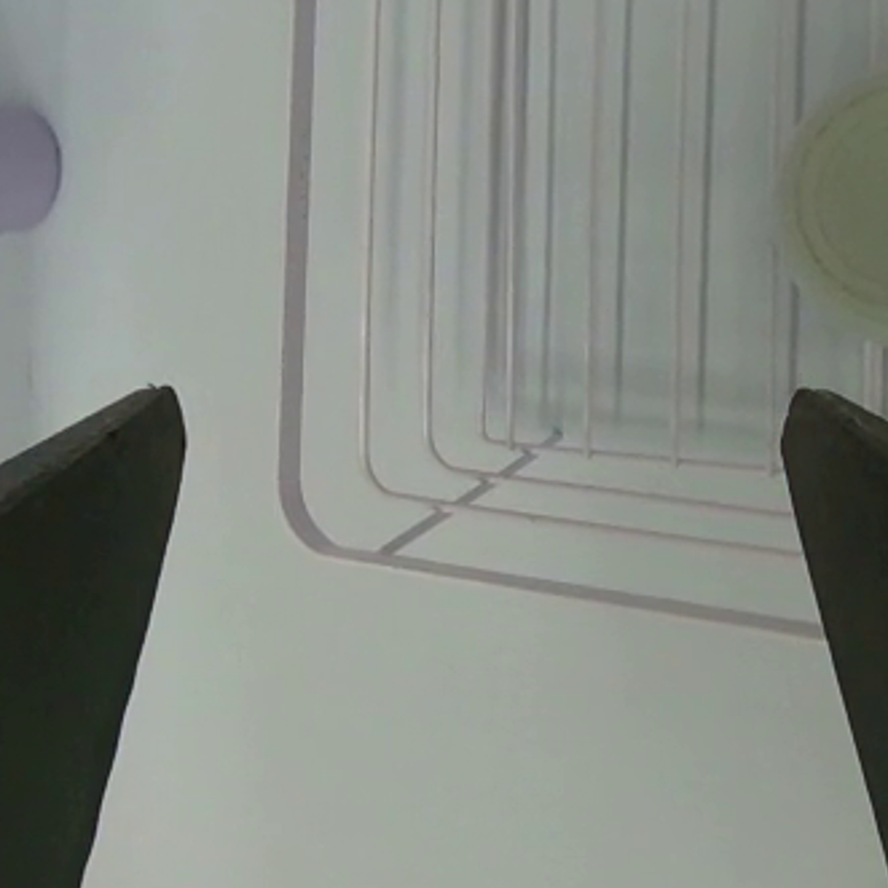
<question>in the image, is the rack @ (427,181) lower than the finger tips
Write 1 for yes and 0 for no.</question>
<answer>0</answer>
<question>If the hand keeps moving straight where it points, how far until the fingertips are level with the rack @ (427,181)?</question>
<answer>around 20.9 cm</answer>
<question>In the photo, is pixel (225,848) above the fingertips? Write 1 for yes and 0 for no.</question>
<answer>0</answer>
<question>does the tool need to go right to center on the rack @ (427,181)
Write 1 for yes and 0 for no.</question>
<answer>0</answer>
